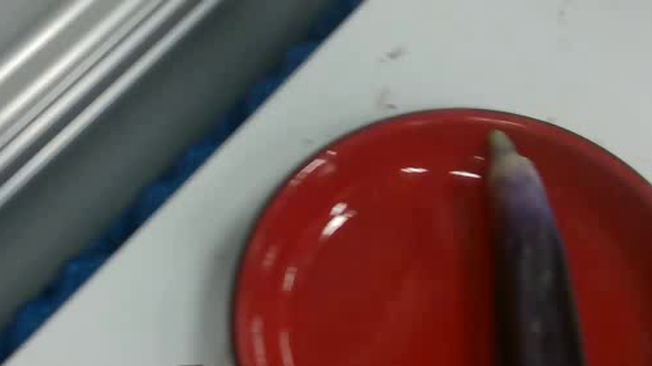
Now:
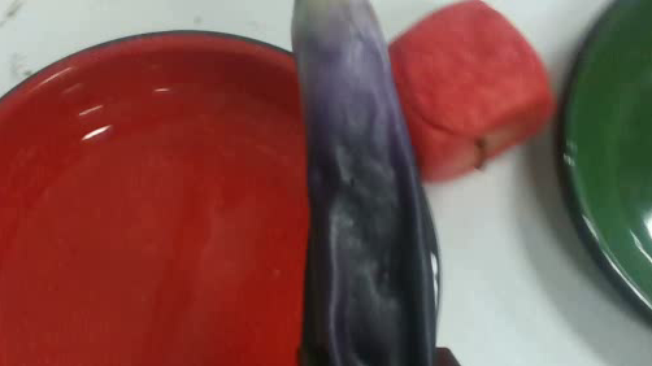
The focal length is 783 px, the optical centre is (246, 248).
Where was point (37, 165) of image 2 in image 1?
[381, 179]
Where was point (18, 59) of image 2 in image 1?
[386, 91]
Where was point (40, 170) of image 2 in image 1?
[382, 184]
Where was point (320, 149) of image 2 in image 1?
moved
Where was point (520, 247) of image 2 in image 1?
out of view
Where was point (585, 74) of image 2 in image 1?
out of view
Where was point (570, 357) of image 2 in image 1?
out of view
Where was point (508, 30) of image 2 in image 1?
out of view
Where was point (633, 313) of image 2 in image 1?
out of view
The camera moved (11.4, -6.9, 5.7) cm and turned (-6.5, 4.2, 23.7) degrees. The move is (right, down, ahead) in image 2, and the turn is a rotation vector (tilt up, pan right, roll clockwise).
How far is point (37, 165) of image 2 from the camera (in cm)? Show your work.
Match in image 1: (381, 179)
Lens distortion: small
With the camera's turn undone = (381, 179) rotated by (6.5, -4.2, -23.7) degrees = (268, 54)
Parallax in x = 268 − 37 = 231 px
Pixels from centre = 268 − 246 = 22 px
Depth = (focal length × move right − pixels from centre × move ahead) / parallax = (783 × 11.4 − 22 × 5.7) / 231 = (8926.2 − 125.4) / 231 = 8800.8 / 231 = 38.1 cm
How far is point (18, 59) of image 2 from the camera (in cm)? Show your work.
Match in image 1: (386, 91)
Lens distortion: small
With the camera's turn undone = (386, 91) rotated by (6.5, -4.2, -23.7) degrees = (238, -33)
Parallax in x = 238 − 18 = 220 px
Pixels from centre = 238 − 246 = -8 px
Depth = (focal length × move right − pixels from centre × move ahead) / parallax = (783 × 11.4 − (-8) × 5.7) / 220 = (8926.2 − (-45.6)) / 220 = 8971.8 / 220 = 40.8 cm
